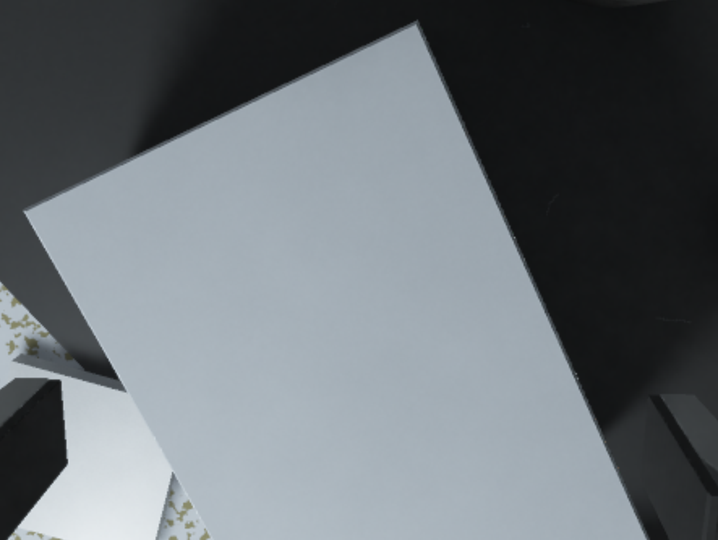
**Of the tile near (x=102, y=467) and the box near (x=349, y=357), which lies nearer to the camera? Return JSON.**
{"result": "box"}

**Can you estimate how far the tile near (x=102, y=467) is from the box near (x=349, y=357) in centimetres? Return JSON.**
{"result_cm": 14.4}

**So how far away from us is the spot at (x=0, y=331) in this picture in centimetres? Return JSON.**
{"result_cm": 34.2}

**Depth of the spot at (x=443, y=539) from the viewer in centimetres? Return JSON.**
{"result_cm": 25.7}

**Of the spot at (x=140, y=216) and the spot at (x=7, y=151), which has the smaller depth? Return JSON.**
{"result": "spot at (x=140, y=216)"}

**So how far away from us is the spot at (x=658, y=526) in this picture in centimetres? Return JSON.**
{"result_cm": 34.2}

